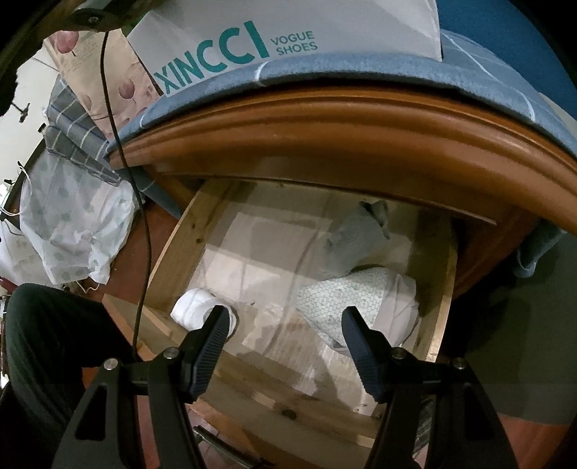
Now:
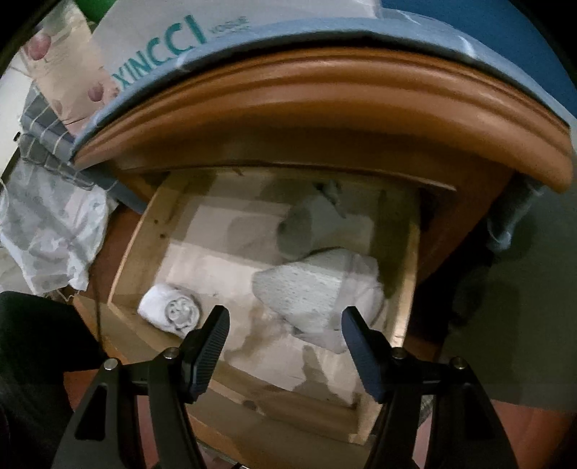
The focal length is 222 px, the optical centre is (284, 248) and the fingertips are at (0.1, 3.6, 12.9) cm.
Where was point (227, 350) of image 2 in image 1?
[262, 358]
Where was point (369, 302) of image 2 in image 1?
[406, 320]
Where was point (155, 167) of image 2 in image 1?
[198, 174]
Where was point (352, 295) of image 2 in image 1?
[392, 313]
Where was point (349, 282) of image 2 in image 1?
[389, 301]
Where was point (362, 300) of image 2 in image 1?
[400, 318]
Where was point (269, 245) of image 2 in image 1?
[312, 260]
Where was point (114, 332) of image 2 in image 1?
[149, 337]
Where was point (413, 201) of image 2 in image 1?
[452, 227]
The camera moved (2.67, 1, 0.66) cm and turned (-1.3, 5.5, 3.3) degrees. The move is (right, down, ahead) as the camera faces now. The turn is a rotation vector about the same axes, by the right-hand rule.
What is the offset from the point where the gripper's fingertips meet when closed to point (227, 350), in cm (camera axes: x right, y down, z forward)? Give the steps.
In image 1: (262, 358)
Lens distortion: too large to triangulate
Estimated depth ≈ 24.5 cm
Right of the camera ≈ -7.0 cm
Down from the camera ≈ 12.5 cm
Offset = (right, down, depth) - fingertips = (-7.0, 12.5, 24.5) - (0.1, 3.6, 12.9) = (-7.1, 8.9, 11.6) cm
If I closed now, would that point be between the fingertips? no
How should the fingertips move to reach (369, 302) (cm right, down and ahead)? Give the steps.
In image 1: (406, 320)
Lens distortion: too large to triangulate
Estimated depth ≈ 19.4 cm
Right of the camera ≈ 8.0 cm
Down from the camera ≈ 5.0 cm
Offset = (right, down, depth) - fingertips = (8.0, 5.0, 19.4) - (0.1, 3.6, 12.9) = (7.9, 1.4, 6.5) cm
If I closed now, would that point be between the fingertips? no
